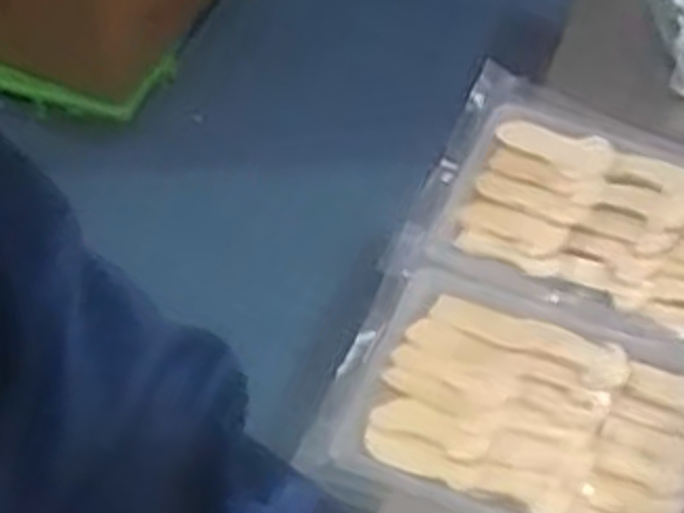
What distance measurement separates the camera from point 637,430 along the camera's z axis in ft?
2.407

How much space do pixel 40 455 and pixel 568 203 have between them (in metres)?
0.530

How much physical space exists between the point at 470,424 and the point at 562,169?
0.209m

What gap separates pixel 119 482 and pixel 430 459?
36.7cm

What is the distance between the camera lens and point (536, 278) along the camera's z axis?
0.814 meters

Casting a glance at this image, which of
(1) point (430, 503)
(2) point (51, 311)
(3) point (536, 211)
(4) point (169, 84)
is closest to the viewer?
(2) point (51, 311)

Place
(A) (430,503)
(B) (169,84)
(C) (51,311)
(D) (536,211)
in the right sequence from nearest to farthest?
(C) (51,311)
(A) (430,503)
(D) (536,211)
(B) (169,84)

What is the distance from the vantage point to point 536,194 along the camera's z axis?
84.8 cm

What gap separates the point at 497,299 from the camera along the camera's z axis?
0.794 metres

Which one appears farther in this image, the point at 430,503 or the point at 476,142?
the point at 476,142

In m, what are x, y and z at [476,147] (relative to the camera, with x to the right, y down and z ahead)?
(0.094, -0.076, 0.884)

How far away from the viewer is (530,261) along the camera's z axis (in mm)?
825

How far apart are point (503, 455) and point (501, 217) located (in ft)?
0.596

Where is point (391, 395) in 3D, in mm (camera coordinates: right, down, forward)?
(29, 84, 758)

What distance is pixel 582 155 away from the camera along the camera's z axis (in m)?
0.867

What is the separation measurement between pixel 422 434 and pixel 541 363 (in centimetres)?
8.3

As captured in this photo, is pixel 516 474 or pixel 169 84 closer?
pixel 516 474

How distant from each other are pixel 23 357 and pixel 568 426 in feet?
1.416

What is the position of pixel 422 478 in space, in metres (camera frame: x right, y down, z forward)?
(0.046, 0.128, 0.726)

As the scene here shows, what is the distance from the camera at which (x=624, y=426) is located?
28.99 inches

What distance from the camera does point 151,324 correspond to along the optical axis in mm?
417

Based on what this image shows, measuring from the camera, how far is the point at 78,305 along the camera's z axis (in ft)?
1.291

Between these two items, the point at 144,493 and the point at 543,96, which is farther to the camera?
the point at 543,96
